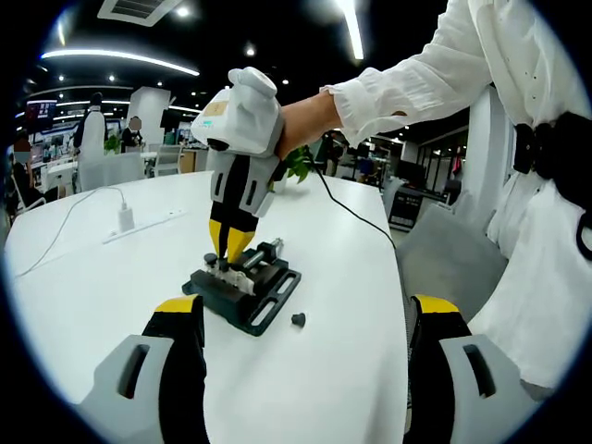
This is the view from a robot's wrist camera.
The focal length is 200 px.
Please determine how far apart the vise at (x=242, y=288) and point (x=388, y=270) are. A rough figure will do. They're about 12 in apart.
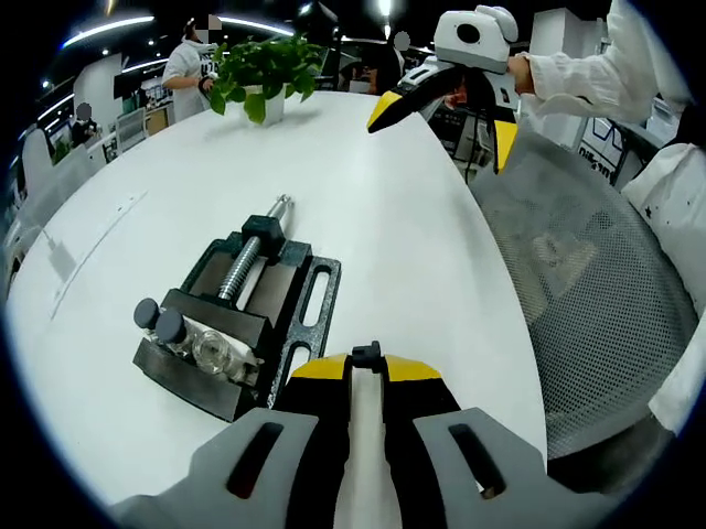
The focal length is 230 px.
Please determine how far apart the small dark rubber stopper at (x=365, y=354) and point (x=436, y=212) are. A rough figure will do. They're about 9 in apart.
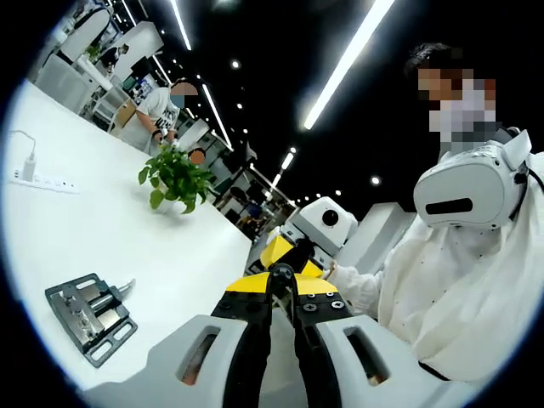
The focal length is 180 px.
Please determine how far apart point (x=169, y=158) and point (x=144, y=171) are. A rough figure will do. They're about 5 in apart.
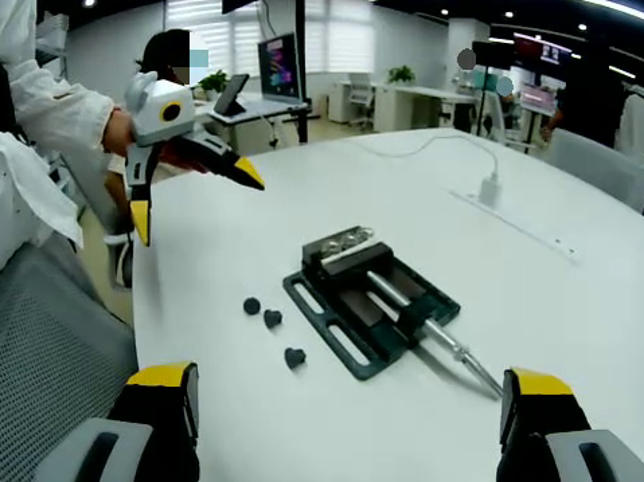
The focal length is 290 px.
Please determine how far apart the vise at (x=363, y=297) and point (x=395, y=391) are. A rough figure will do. They're about 4 in apart.
